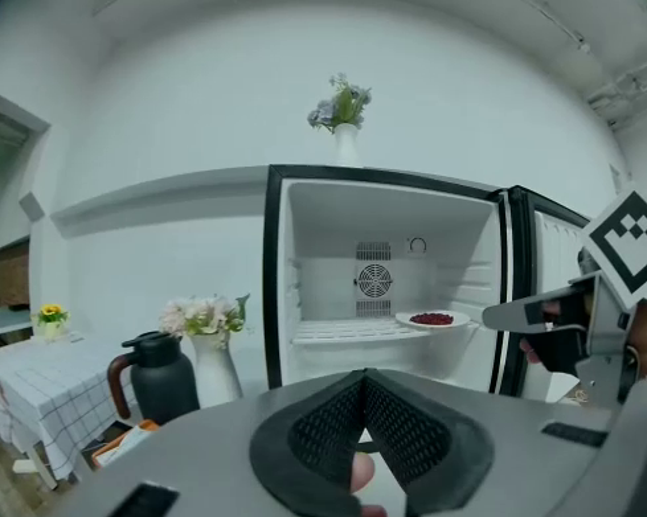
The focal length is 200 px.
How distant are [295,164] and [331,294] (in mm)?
301

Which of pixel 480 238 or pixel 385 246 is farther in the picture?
pixel 385 246

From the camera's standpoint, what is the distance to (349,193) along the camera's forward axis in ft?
1.006

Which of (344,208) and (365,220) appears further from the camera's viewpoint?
(365,220)

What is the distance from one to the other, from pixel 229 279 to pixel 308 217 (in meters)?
0.618

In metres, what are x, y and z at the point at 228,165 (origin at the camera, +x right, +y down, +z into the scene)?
(-0.382, -0.364, 0.747)

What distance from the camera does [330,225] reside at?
0.466 metres

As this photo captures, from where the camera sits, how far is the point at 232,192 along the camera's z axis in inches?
35.13

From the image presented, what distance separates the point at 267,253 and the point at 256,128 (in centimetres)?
74.5

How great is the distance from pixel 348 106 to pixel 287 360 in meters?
0.545

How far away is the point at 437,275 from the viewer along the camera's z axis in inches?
18.57

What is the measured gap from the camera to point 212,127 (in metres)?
0.767

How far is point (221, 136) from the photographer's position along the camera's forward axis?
0.761 meters

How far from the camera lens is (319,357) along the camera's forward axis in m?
0.466

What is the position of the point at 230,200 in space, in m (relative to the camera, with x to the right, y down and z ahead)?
(-0.425, -0.266, 0.890)

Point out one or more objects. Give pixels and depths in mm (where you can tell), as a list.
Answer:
- vase [344, 136]: 455 mm
- black jug [163, 377]

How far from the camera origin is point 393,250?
48.7 cm

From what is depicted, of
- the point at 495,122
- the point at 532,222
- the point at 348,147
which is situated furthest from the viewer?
the point at 495,122
